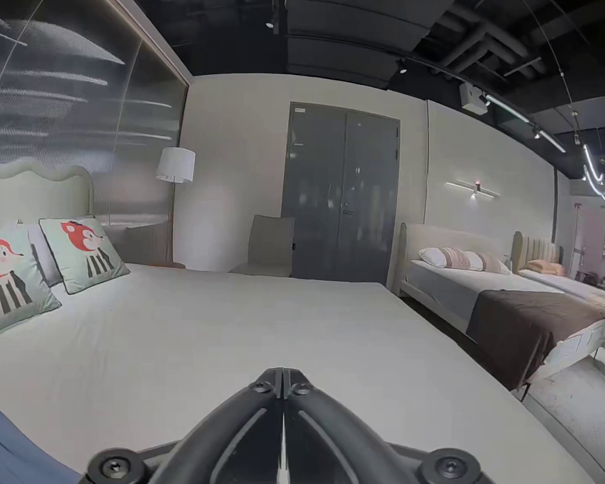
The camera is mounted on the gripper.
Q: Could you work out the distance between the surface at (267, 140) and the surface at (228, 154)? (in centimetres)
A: 50.1
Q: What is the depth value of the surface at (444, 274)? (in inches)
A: 80.5
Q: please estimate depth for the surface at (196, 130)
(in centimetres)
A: 265.4
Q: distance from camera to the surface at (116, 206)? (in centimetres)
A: 162.6
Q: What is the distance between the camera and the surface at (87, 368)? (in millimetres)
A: 329
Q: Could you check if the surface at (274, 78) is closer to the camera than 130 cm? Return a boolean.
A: false
